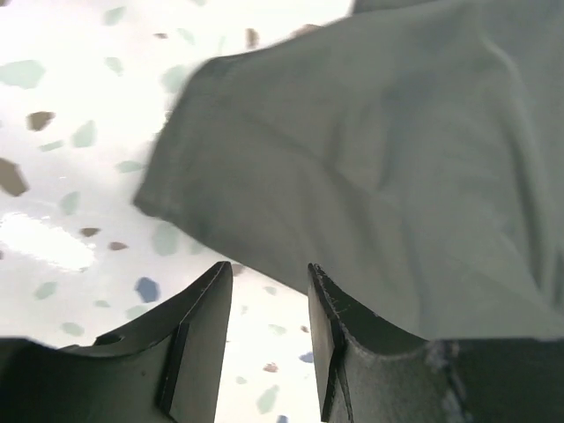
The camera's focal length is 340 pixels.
How much left-right adjustment before the fingers are lined up with the cloth at 382,147? right: 7.7 centimeters
In gripper-forward terms, how far away is the cloth at 382,147 from the tips? roughly 11.8 centimeters
